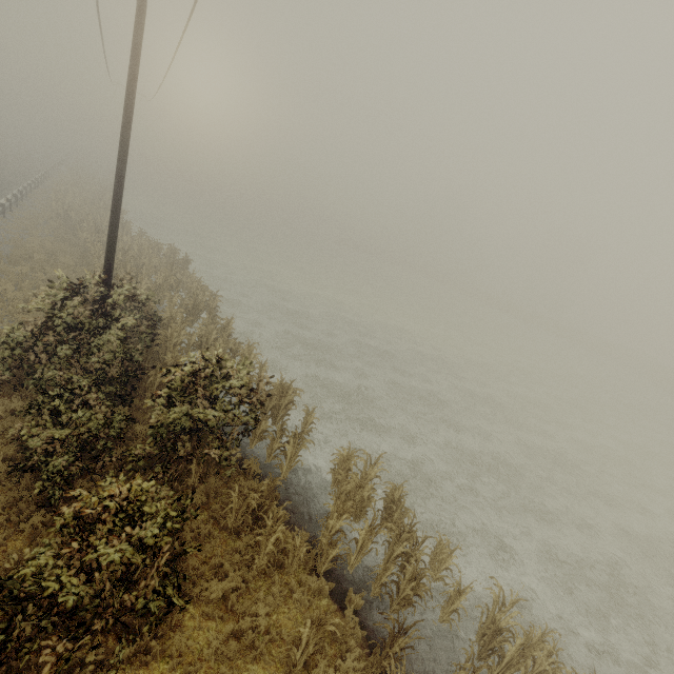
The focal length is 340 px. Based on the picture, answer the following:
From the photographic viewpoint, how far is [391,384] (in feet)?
62.2

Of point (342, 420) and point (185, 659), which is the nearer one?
point (185, 659)

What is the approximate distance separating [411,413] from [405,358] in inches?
280

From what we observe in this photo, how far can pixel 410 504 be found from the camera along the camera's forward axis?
11.2m

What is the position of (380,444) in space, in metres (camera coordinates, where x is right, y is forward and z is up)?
(1.77, 13.68, -4.38)

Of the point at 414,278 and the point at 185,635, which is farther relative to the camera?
the point at 414,278

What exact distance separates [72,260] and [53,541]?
1864 cm

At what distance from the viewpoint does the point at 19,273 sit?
51.5 ft

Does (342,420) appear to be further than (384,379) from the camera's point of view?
No

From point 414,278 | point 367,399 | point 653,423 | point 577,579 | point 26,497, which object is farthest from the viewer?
point 414,278

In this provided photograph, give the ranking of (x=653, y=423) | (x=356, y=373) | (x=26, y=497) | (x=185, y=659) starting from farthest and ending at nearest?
1. (x=653, y=423)
2. (x=356, y=373)
3. (x=26, y=497)
4. (x=185, y=659)

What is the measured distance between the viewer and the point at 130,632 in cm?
595

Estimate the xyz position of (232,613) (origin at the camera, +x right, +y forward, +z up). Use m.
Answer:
(-2.11, 6.78, -5.56)

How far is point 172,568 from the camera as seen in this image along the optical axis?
17.9 feet

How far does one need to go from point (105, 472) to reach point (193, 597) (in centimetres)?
365

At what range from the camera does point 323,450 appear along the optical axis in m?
12.3
